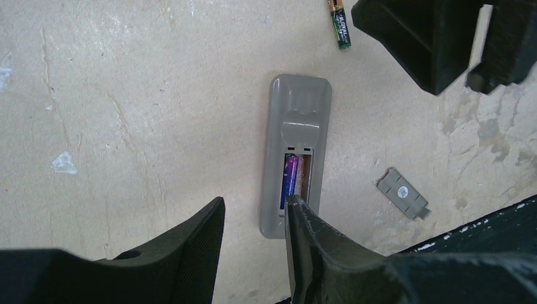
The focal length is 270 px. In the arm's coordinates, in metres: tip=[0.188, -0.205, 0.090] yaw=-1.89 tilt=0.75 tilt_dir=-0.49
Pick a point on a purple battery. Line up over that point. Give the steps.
Purple battery: at (291, 158)
Spot straight below the gripper: (246, 173)
Error right in the image ≈ 0.033 m
Error up in the image ≈ 0.014 m
Image right, in the arm's axes = (cos(yaw), sin(yaw)) = (cos(-1.89), sin(-1.89)) = (-0.314, -0.949)
Image up, in the arm's axes = (-sin(yaw), cos(yaw)) = (0.949, -0.314)
Move = error right × image right + error up × image up = 0.033 × (-0.314, -0.949) + 0.014 × (0.949, -0.314) = (0.003, -0.036) m
Target = tip + move = (0.188, -0.205) + (0.003, -0.036) = (0.191, -0.241) m
Length of the move = √(0.003² + (-0.036)²) = 0.036 m
Lined up already (within 0.02 m)? 0.036 ≥ 0.02, so no
